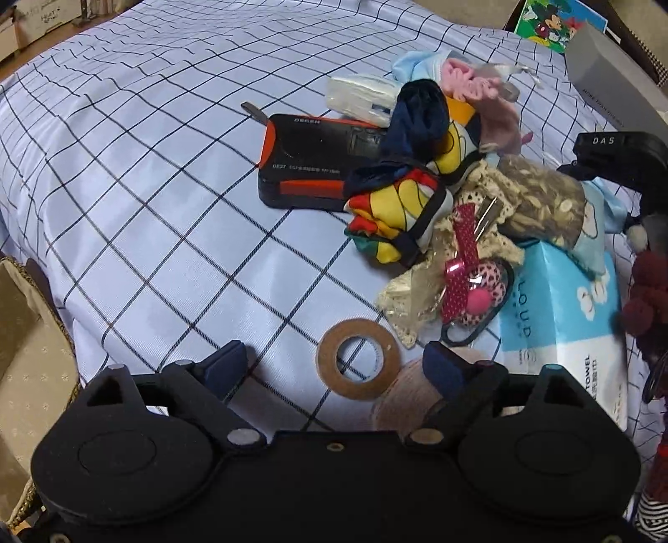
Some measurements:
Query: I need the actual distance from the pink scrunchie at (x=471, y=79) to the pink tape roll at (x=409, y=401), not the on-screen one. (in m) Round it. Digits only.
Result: 0.18
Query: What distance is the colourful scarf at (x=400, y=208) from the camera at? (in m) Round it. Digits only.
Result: 0.14
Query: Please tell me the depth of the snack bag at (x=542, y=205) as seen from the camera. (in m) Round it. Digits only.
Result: 0.16
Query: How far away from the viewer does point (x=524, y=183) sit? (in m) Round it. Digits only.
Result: 0.16
